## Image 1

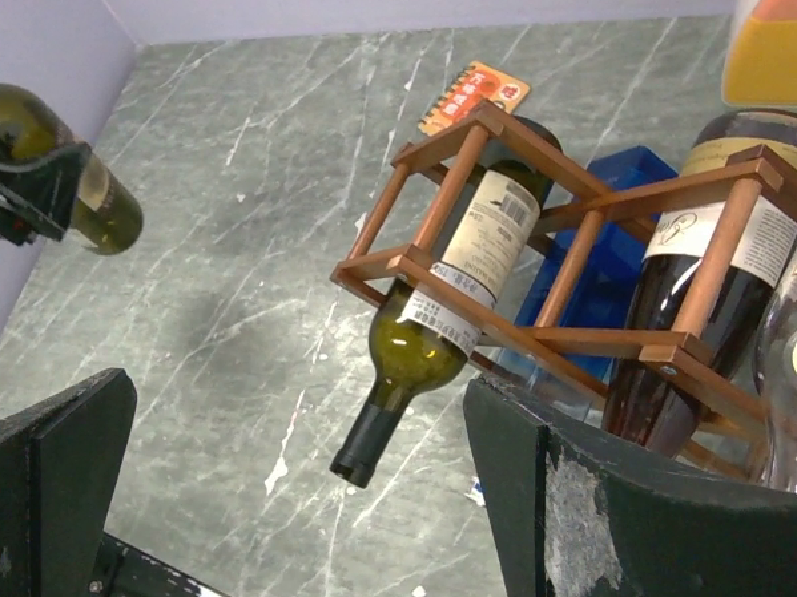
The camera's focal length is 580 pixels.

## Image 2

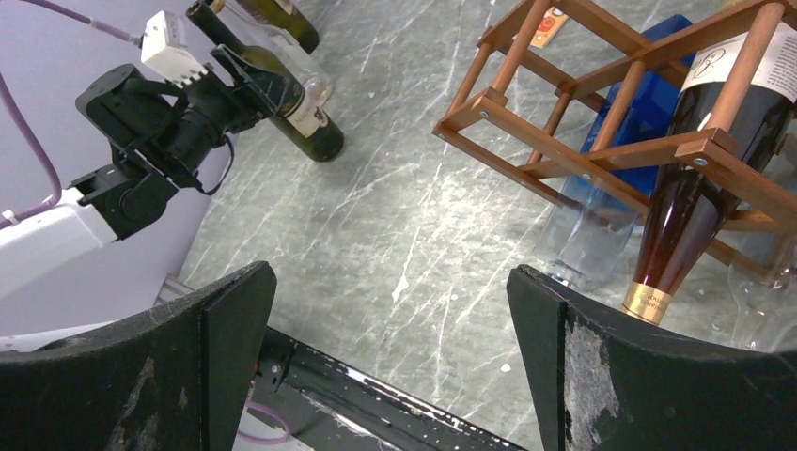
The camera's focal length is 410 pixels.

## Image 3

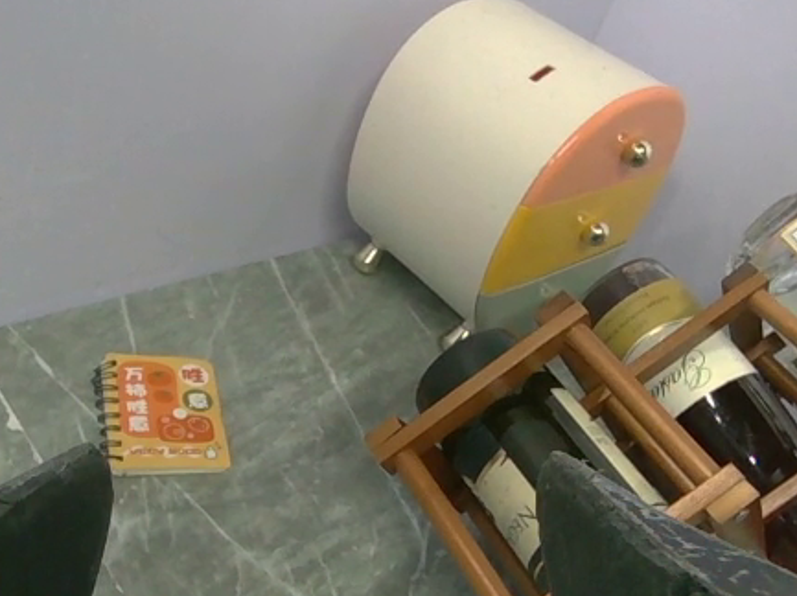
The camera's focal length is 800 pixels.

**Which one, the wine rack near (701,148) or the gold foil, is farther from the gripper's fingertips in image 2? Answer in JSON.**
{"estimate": "gold foil"}

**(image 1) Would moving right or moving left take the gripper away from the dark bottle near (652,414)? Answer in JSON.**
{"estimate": "left"}

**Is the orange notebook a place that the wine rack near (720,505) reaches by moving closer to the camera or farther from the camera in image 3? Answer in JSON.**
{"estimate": "farther"}

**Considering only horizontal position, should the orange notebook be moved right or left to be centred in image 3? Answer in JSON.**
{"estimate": "right"}

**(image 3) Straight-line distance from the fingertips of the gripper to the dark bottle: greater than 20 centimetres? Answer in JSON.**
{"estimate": true}

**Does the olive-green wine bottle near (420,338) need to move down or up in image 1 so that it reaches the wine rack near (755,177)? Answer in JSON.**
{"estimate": "up"}

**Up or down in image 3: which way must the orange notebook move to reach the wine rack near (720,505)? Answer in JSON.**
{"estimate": "down"}

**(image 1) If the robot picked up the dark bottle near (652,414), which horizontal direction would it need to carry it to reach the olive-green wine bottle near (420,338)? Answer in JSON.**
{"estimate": "left"}

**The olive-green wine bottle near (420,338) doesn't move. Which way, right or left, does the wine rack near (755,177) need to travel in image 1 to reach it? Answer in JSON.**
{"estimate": "left"}

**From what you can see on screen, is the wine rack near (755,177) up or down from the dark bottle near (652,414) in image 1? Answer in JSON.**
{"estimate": "up"}

